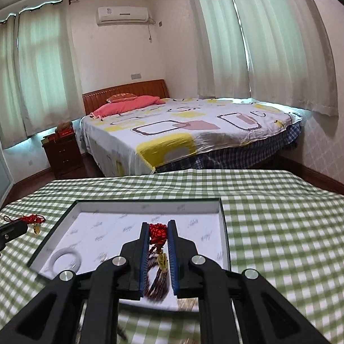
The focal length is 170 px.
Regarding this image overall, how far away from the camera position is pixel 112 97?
206.1 centimetres

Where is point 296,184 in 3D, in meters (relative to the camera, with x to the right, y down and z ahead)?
(0.366, 0.028, 0.410)

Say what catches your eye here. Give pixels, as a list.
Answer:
- gold charm (162,259)
- white ring (66,261)

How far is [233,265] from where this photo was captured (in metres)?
0.22

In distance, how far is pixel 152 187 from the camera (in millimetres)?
473

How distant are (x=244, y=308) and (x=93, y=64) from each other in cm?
282.2

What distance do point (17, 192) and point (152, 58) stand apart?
2956mm

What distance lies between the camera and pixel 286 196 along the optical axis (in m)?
0.35

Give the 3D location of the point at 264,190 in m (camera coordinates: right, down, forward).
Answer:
(0.243, 0.045, 0.407)

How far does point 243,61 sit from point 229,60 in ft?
0.51

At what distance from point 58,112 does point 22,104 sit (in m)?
0.58

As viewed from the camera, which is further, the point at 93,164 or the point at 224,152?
the point at 93,164

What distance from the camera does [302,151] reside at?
4.083 feet

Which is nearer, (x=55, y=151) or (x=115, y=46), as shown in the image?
(x=55, y=151)

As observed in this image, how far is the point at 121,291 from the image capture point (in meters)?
0.06

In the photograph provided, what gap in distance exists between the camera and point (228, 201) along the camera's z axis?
1.147 ft

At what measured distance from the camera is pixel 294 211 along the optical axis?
298 millimetres

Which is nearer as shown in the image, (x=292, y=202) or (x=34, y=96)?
(x=292, y=202)
